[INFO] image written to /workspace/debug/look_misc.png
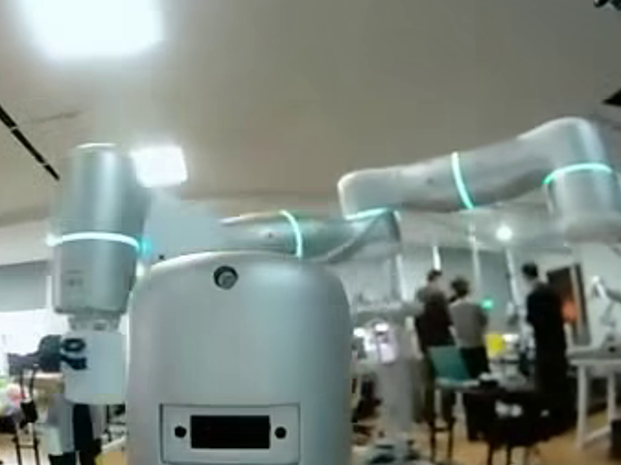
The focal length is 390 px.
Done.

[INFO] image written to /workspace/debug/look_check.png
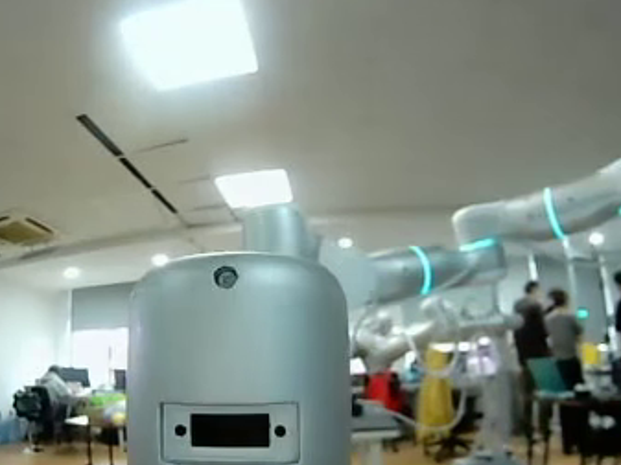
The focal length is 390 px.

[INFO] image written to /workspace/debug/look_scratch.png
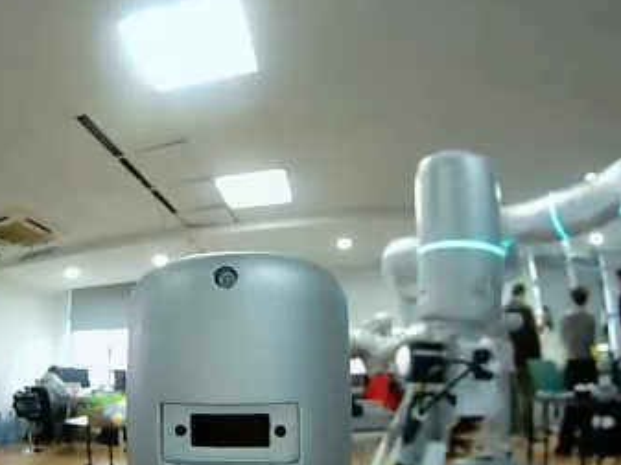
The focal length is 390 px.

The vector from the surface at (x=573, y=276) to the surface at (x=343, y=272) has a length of 3.12 meters.
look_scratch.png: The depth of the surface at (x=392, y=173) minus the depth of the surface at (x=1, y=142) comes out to 1.38 meters.
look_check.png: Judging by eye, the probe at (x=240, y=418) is 0.06 meters from the camera.
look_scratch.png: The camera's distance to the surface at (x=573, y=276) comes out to 4.09 meters.
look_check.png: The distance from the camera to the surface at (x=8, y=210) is 2.95 meters.
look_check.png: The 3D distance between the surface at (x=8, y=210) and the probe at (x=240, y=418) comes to 4.06 meters.
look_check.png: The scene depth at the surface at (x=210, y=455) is 0.06 meters.
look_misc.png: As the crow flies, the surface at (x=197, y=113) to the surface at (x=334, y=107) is 0.96 meters.
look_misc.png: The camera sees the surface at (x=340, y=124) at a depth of 2.99 meters.
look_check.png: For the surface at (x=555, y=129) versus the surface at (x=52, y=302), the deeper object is the surface at (x=52, y=302).
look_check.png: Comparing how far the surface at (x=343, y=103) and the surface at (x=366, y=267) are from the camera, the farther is the surface at (x=343, y=103).
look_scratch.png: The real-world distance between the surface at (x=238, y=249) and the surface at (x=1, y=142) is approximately 3.03 meters.
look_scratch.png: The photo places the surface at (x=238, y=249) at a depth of 4.67 meters.
